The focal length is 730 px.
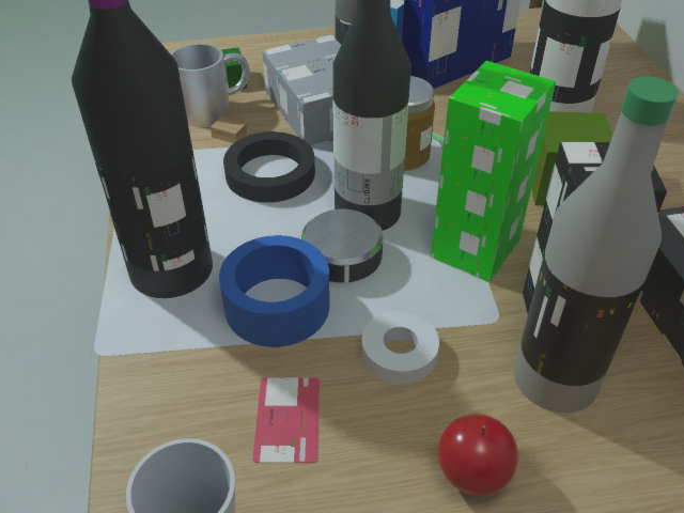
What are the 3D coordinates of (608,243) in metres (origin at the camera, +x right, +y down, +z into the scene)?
(0.185, -0.009, 0.509)

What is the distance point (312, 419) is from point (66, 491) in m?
0.814

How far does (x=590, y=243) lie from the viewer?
0.515m

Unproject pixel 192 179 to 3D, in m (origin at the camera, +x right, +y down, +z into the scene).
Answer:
(-0.139, -0.072, 0.676)

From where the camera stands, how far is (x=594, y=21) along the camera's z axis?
2.775 ft

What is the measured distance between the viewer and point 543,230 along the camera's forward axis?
666 millimetres

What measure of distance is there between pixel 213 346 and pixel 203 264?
0.093 metres

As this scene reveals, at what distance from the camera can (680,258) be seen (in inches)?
26.73

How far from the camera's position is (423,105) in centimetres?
82.8

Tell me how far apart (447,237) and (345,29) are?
37.1 centimetres

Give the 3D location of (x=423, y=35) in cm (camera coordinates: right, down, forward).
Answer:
(10.8, -29.2, 96.8)

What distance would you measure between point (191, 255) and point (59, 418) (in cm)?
81.1

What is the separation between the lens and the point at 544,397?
25.03 inches

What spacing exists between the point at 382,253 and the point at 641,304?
10.39 inches

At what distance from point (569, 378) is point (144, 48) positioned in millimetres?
437

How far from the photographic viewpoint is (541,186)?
0.823m

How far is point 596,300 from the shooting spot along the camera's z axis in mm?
542

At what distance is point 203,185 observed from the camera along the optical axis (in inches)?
34.29
